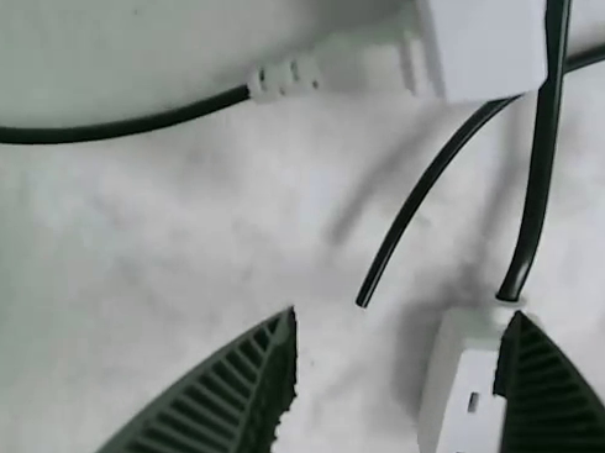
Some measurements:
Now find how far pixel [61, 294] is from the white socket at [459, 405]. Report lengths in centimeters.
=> 11.7 centimeters.
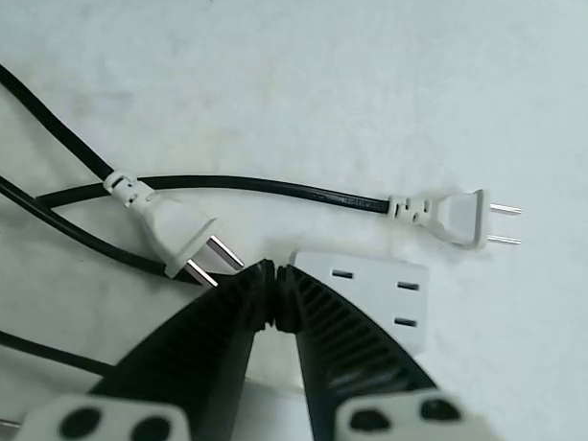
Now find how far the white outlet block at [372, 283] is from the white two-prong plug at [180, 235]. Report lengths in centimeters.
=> 6.6 centimeters.
